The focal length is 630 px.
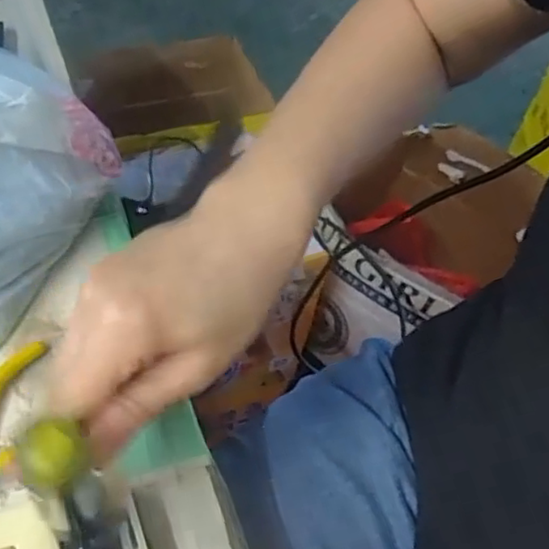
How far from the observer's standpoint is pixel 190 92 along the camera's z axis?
103.1 centimetres

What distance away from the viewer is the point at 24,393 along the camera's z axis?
30.0cm

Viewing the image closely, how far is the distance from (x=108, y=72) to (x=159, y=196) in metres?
0.291

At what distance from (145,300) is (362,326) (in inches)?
26.34

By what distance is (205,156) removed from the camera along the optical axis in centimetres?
81.9

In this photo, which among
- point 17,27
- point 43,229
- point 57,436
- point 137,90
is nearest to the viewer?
point 57,436

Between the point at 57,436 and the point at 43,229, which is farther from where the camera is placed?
the point at 43,229

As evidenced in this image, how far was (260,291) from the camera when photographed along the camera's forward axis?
0.248 m

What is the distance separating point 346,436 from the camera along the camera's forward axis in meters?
0.363

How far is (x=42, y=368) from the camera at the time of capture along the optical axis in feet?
1.021

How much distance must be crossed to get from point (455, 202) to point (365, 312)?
242 millimetres

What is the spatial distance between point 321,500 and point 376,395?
0.073 meters

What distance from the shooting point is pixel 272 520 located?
331 mm

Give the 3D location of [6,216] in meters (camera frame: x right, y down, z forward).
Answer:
(-0.137, -0.030, 0.302)

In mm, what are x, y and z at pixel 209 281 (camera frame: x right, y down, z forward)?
(-25, 2, 235)

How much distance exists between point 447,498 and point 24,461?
213mm

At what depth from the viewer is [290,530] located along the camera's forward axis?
329 millimetres

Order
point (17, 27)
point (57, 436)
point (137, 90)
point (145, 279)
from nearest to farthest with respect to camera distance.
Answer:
point (57, 436), point (145, 279), point (17, 27), point (137, 90)

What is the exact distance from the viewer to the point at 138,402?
0.231 metres

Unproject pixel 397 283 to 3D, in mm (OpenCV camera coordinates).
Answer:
(140, 7, 778)

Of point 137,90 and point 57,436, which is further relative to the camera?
point 137,90

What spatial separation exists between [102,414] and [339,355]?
2.278ft
